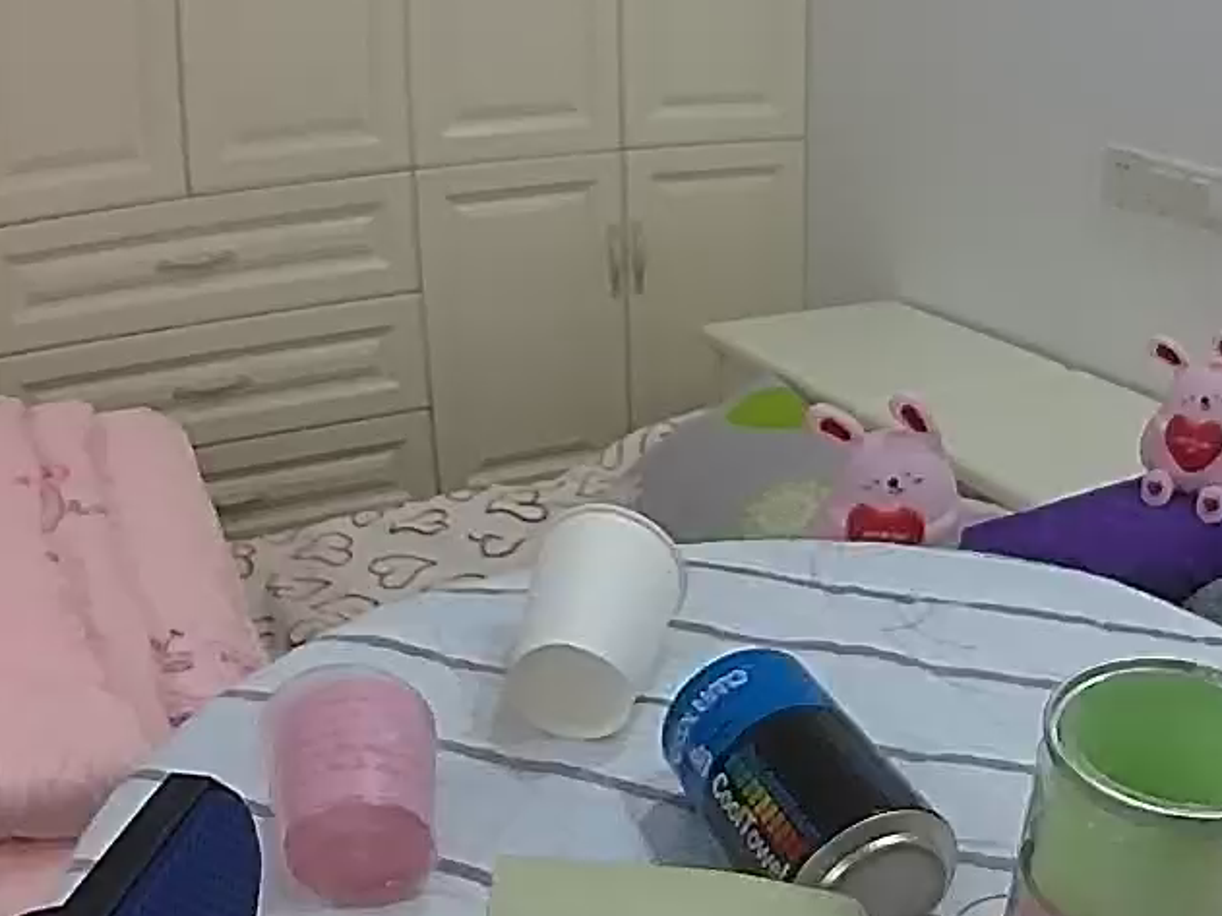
Q: How wide does the white paper cup at x=603, y=601 measure?
A: 0.058 m
Q: What's the distance to the pink cup at x=345, y=732 from the camera position?
A: 0.387 m
Q: checking depth order, the white paper cup at x=603, y=601 or the pale green cup at x=1162, y=758 nearer the camera?
A: the pale green cup
